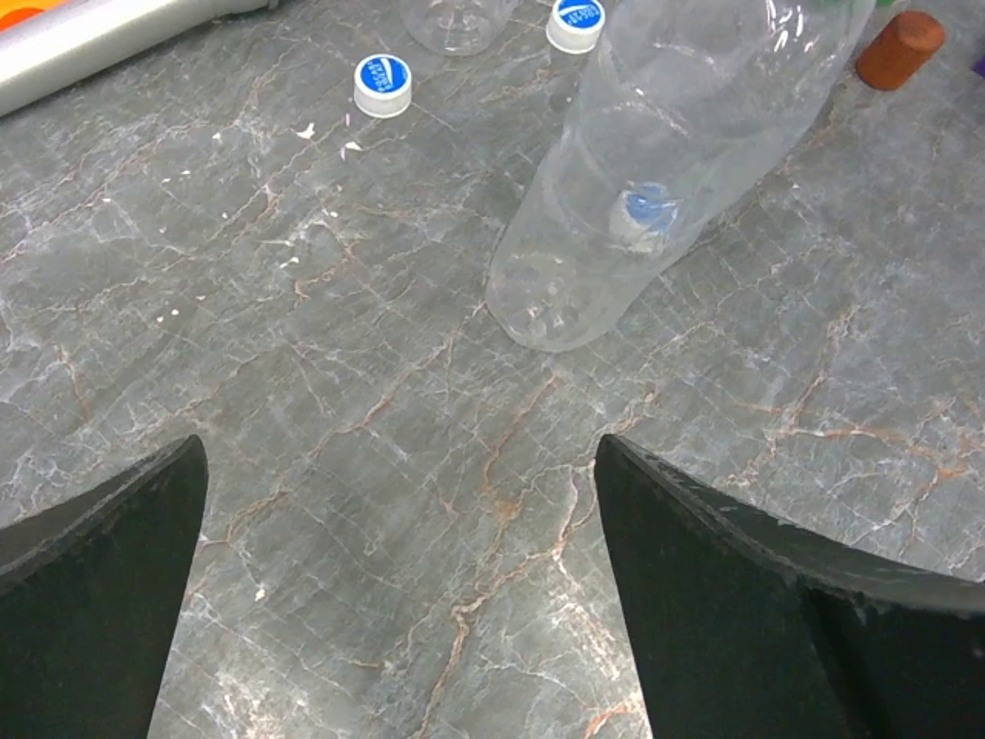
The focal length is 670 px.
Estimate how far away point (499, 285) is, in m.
0.299
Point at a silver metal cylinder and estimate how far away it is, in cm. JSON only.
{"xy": [53, 50], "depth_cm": 32.3}
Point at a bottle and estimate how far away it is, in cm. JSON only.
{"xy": [710, 76], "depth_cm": 16.7}
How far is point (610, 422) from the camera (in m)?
0.299
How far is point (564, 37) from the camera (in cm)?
36.8
